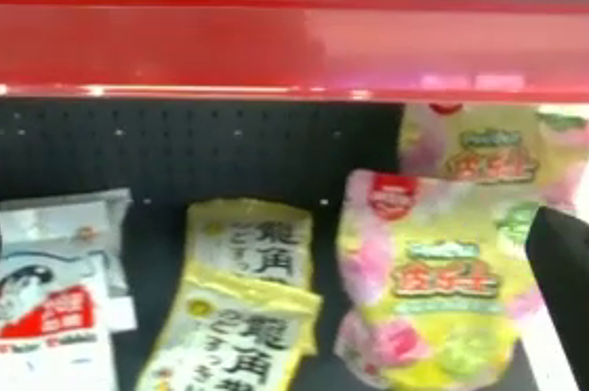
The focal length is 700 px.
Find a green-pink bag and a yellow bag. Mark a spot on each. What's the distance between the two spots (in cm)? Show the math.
Green-pink bag: pixel (451, 284), depth: about 54.7 cm
Yellow bag: pixel (232, 347), depth: about 62.9 cm
Offset in the image plane: about 18.0 cm
Depth offset = 62.9 - 54.7 = 8.2 cm
Straight-line distance = sqrt(offset in the image plane^2 + depth offset^2) = sqrt(18.0^2 + 8.2^2) = 19.8 cm
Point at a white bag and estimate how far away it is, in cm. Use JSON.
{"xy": [49, 314], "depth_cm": 63.3}
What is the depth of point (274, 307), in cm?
66.2
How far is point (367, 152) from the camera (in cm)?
71.5
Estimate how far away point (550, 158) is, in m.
0.624
